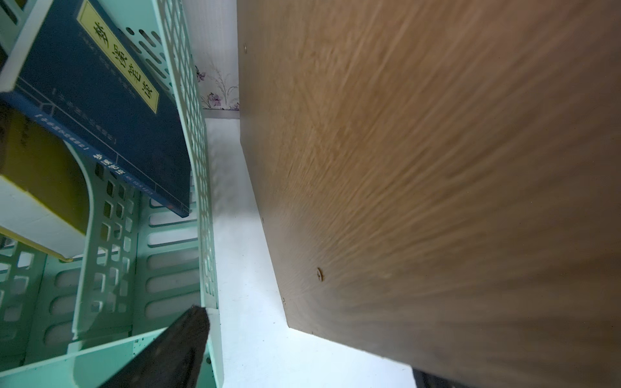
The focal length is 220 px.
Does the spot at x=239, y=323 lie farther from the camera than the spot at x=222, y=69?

No.

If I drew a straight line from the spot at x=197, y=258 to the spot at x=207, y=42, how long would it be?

Approx. 27.3 centimeters.

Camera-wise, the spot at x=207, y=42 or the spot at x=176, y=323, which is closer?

The spot at x=176, y=323.

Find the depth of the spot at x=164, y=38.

Approx. 13.5 centimeters.

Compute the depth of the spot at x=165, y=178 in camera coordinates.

Approx. 23.8 centimeters.

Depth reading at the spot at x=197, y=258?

Approx. 26.4 centimeters.

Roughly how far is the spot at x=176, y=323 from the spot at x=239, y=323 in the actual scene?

Approx. 19.9 centimeters.

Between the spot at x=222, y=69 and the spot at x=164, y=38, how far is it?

Approx. 22.6 centimeters.

